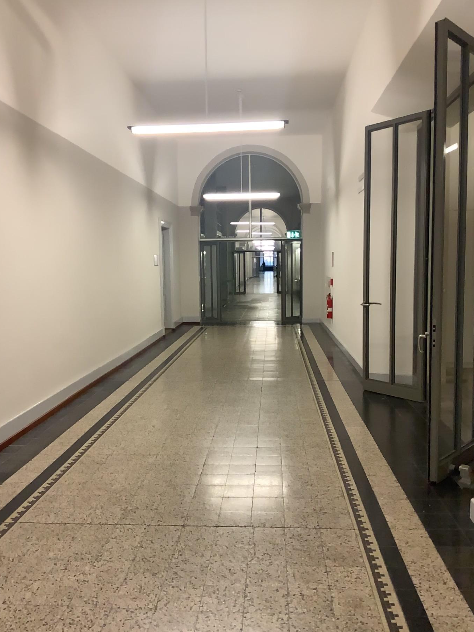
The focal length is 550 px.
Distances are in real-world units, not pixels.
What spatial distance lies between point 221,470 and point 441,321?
1.89 meters

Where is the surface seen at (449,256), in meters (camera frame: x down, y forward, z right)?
(-0.40, 3.75, 1.43)

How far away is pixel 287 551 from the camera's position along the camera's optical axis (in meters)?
2.96

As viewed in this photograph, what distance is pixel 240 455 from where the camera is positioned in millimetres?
4409

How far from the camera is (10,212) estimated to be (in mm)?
4865

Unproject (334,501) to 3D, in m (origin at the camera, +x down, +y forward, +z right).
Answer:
(1.19, 3.56, 0.62)

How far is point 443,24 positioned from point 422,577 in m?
3.63

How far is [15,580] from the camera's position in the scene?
8.91ft

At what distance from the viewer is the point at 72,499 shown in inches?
142

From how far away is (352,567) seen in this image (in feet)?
9.22

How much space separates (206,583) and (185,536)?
1.56ft

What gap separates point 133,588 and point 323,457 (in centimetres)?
206

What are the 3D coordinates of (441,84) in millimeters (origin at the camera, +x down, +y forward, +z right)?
(-1675, 4001, 1476)

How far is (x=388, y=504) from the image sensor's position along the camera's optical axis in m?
3.51

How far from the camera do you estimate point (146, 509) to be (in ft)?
11.4

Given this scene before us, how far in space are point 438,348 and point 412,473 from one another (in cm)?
94

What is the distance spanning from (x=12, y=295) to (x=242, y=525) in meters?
2.98

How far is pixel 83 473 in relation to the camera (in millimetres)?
4047
